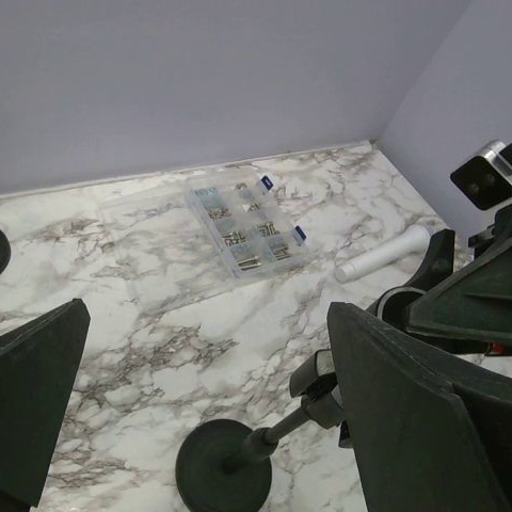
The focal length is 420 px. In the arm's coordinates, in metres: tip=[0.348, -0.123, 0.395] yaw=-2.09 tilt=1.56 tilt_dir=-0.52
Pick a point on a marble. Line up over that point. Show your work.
Marble: at (219, 356)
Where the gripper would land: (126, 501)
Error right in the image ≈ 0.094 m
Error up in the image ≈ 0.174 m
Image right, in the arm's axes = (cos(yaw), sin(yaw)) = (cos(-2.09), sin(-2.09)) = (-0.496, -0.868)
Image up, in the arm's axes = (-sin(yaw), cos(yaw)) = (0.868, -0.496)
Move = error right · image right + error up · image up = 0.094 · (-0.496, -0.868) + 0.174 · (0.868, -0.496) = (0.104, -0.168) m
New position = tip + move = (0.348, -0.123) + (0.104, -0.168) = (0.452, -0.291) m
Length of the move = √(0.104² + (-0.168)²) = 0.198 m
Lined up before the move (within 0.02 m)? 0.198 ≥ 0.02, so no
